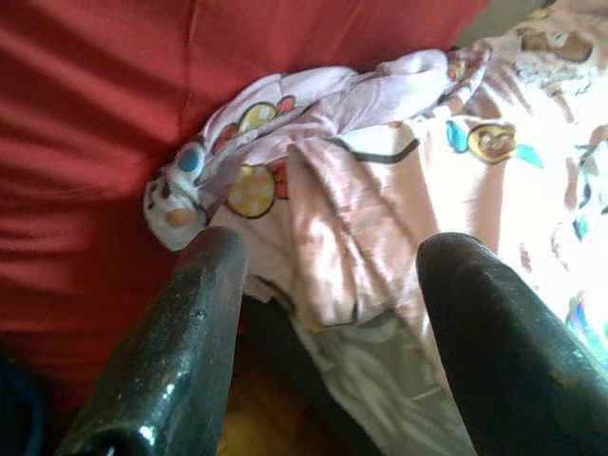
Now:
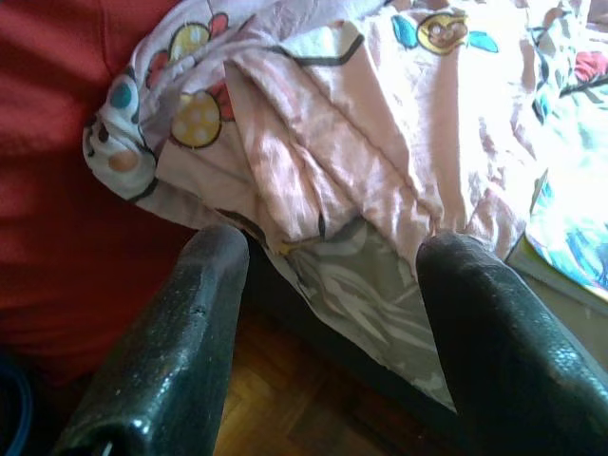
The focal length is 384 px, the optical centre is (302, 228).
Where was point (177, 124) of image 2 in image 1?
[233, 192]
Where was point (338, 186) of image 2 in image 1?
[376, 278]
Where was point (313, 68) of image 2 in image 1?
[367, 164]
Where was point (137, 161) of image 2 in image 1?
[191, 219]
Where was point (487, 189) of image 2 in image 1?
hidden
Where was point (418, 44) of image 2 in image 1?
[468, 150]
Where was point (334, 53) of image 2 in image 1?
[390, 152]
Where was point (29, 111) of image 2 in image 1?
[108, 166]
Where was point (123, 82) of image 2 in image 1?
[192, 148]
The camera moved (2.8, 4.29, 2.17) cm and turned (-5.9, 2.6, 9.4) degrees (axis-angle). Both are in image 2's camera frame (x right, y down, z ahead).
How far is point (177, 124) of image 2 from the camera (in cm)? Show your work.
Match in image 1: (233, 192)
Lens distortion: small
Without the rotation = (233, 192) rotated by (5.9, -2.6, -9.4) degrees = (205, 165)
Shift in y = 165 − 124 = 41 px
Pixels from centre = 165 − 228 = -63 px
Depth = (focal length × move down − pixels from centre × move ahead) ÷ shift = (384 × 4.29 − (-63) × 2.17) ÷ 41 = (1647.36 − (-136.71)) ÷ 41 = 1784.07 ÷ 41 = 43.5 cm
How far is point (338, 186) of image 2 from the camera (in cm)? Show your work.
Match in image 1: (376, 278)
Lens distortion: small
Without the rotation = (376, 278) rotated by (5.9, -2.6, -9.4) degrees = (362, 227)
Shift in y = 227 − 186 = 41 px
Pixels from centre = 227 − 228 = -1 px
Depth = (focal length × move down − pixels from centre × move ahead) ÷ shift = (384 × 4.29 − (-1) × 2.17) ÷ 41 = (1647.36 − (-2.17)) ÷ 41 = 1649.53 ÷ 41 = 40.2 cm
